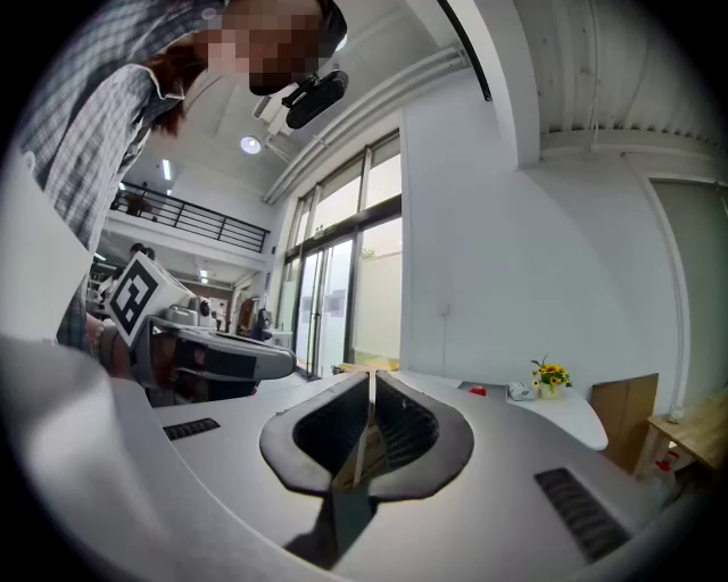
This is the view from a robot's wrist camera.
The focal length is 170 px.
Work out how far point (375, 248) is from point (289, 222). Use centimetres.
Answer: 344.5 cm
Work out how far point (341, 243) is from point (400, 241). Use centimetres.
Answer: 120.0 cm
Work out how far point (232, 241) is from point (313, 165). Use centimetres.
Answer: 311.3 cm
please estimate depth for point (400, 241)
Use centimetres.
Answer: 208.8 cm
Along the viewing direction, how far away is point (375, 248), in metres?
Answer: 2.363 m
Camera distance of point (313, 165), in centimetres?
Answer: 381.1 cm
